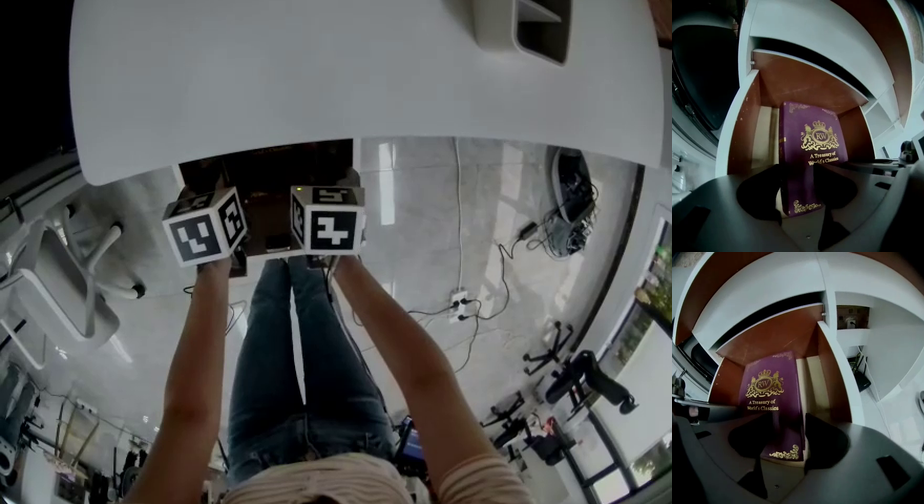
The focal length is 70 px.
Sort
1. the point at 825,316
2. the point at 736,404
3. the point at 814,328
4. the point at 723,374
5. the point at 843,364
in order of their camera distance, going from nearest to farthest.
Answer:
the point at 843,364
the point at 825,316
the point at 814,328
the point at 723,374
the point at 736,404

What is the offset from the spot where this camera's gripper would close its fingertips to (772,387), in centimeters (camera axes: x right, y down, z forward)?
(-2.9, -3.3, 3.1)

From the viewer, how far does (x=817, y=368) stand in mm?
183

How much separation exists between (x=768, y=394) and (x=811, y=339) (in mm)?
146

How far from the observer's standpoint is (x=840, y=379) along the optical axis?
7.3 cm

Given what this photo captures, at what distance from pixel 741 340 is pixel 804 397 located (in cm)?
19.3

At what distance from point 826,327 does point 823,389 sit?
119 mm

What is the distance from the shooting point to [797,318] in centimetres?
10.7

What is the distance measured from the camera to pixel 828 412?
0.140 metres

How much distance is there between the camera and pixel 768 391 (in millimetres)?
135

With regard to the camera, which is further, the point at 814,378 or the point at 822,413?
the point at 814,378

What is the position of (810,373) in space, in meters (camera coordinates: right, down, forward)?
(0.030, -0.012, 0.183)

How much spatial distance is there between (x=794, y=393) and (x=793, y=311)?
137mm

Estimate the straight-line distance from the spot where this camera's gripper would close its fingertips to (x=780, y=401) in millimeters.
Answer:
21

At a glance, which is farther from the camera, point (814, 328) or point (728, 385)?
point (728, 385)

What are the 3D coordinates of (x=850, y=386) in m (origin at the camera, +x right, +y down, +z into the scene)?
(0.048, 0.008, 0.061)

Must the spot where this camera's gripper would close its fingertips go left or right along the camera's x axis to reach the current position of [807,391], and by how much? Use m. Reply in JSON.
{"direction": "right", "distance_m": 0.040}

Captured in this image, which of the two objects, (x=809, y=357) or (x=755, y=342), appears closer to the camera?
(x=755, y=342)

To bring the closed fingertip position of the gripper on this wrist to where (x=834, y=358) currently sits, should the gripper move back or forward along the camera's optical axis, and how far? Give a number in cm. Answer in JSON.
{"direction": "back", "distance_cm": 2.4}

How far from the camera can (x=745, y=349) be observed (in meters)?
0.153

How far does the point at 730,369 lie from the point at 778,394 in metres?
0.199

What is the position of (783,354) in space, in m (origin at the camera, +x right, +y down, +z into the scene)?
(-0.034, -0.056, 0.171)

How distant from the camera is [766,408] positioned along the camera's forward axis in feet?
0.400

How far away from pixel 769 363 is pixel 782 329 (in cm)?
8.3

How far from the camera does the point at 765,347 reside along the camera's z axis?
0.158 m

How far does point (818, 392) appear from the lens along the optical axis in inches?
6.34

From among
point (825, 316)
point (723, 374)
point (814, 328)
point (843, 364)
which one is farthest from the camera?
point (723, 374)
